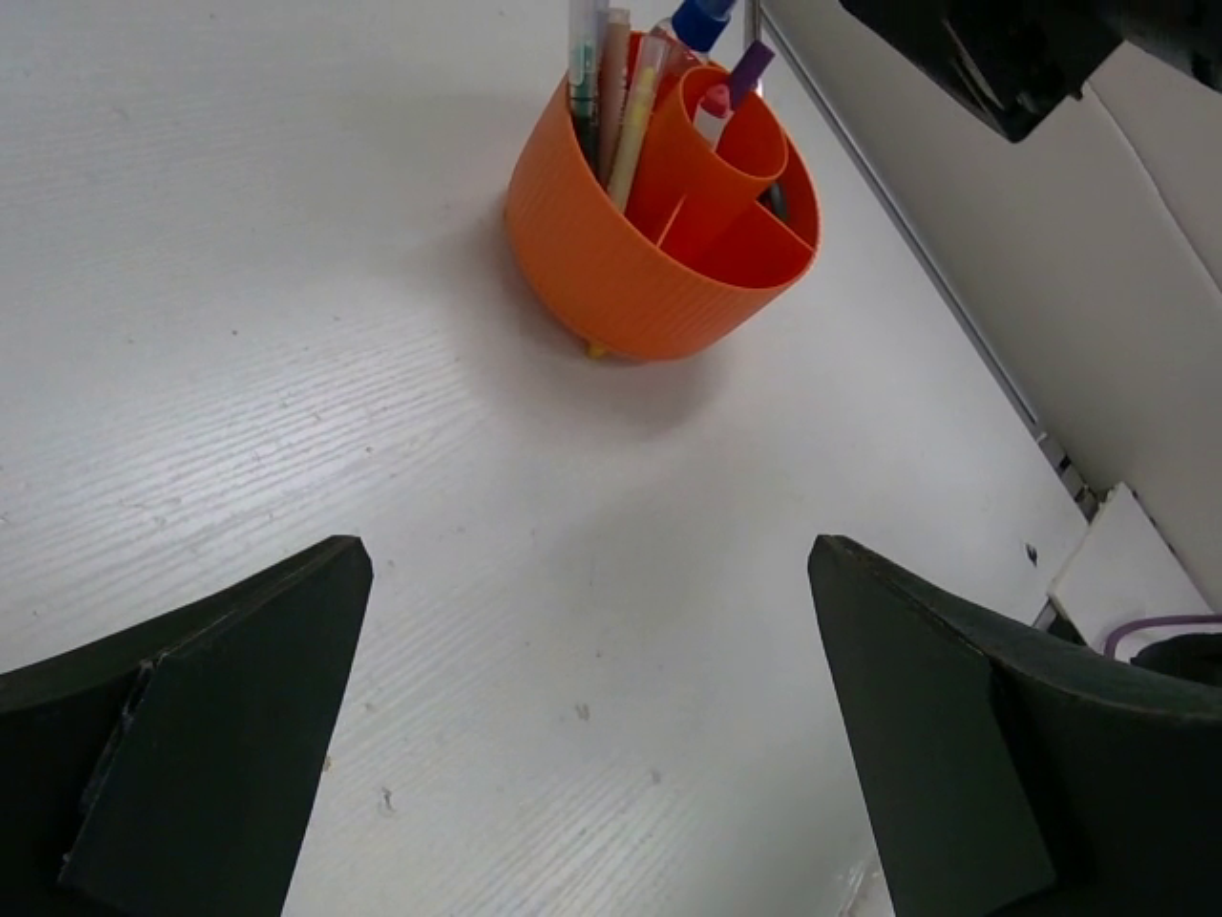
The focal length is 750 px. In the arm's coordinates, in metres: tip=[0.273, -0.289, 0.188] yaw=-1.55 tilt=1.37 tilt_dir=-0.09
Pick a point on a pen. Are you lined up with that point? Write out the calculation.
Pen: pixel (652, 56)
Spot straight below the gripper: (377, 687)
Offset right in the image ≈ 0.057 m
Offset up in the image ≈ 0.262 m
Image right, in the arm's axes = (cos(yaw), sin(yaw)) = (cos(-1.55), sin(-1.55)) = (0.021, -1.000)
Image up, in the arm's axes = (-sin(yaw), cos(yaw)) = (1.000, 0.021)
Move = offset right × image right + offset up × image up = 0.057 × (0.021, -1.000) + 0.262 × (1.000, 0.021) = (0.263, -0.051) m
Target = tip + move = (0.273, -0.289) + (0.263, -0.051) = (0.536, -0.340) m
Length of the move = √(0.263² + (-0.051)²) = 0.268 m
Lined up (within 0.02 m)? 0.268 ≥ 0.02, so no
